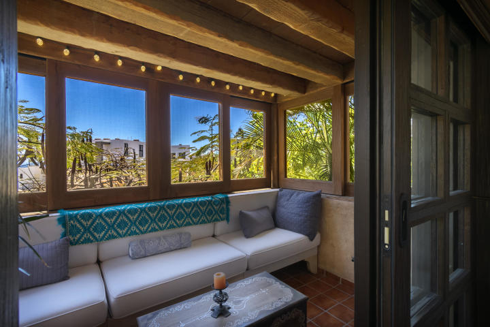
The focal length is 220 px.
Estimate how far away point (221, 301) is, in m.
1.282
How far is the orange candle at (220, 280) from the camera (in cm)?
133.5
